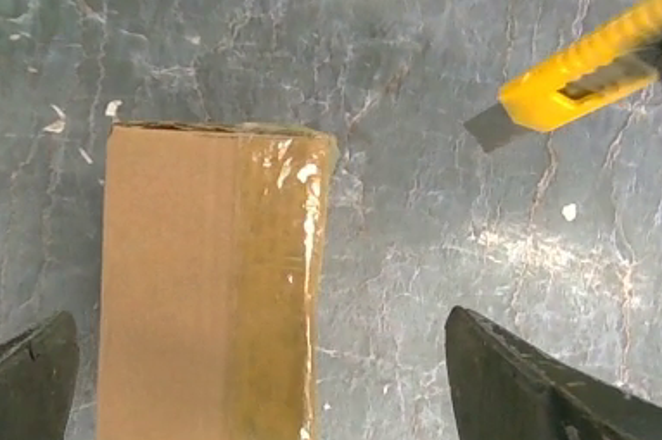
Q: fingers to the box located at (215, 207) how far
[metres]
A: 0.049
